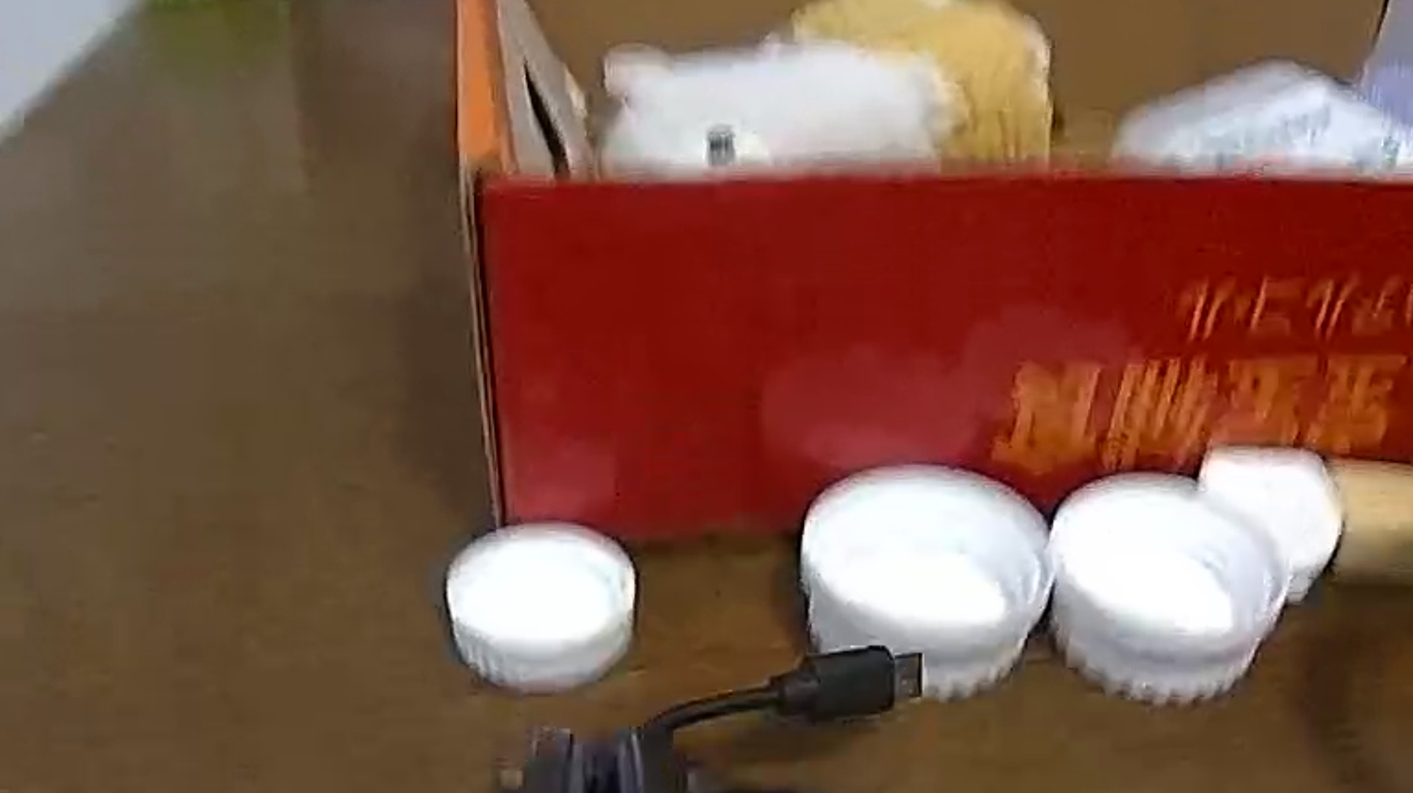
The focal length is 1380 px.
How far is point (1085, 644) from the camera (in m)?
0.21
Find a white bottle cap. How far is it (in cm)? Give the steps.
Position in the image: (537, 603)
Opposite edges: (447, 607), (633, 607)
Size in the image = 633 - 447 = 186 px
True size ~ 2.9 cm
Distance = focal length * true size / size in the image = 1380 * 2.9 / 186 = 21.5 cm
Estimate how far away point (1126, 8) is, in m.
0.42
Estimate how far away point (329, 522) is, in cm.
25.5
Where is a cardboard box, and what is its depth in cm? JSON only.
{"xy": [690, 353], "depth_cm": 21.8}
